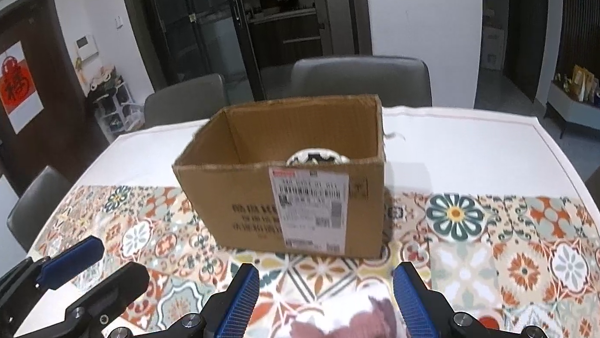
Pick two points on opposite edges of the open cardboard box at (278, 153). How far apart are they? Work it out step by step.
Actual size ≈ 20.4 cm
Opposite edges: (277, 252), (280, 100)
Size in the image = √((280 − 277)² + (252 − 100)²) = 152 px
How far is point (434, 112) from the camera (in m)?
0.56
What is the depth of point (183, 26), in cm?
132.5
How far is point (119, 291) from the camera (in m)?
0.09
